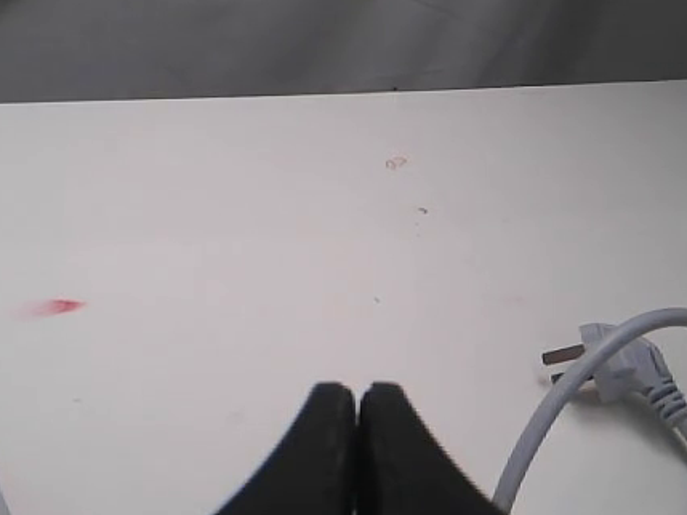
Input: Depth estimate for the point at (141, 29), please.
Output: Maybe 926 mm.
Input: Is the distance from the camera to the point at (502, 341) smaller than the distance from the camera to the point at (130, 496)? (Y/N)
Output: N
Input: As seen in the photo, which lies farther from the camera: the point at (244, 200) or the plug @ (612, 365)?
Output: The point at (244, 200) sits farther back.
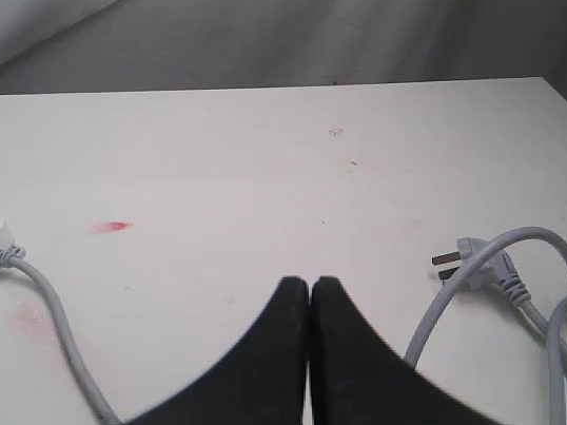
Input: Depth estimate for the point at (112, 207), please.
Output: Maybe 465 mm.
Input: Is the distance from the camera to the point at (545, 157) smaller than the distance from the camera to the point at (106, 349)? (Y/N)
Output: N
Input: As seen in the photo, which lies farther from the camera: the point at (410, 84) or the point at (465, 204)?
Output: The point at (410, 84) sits farther back.
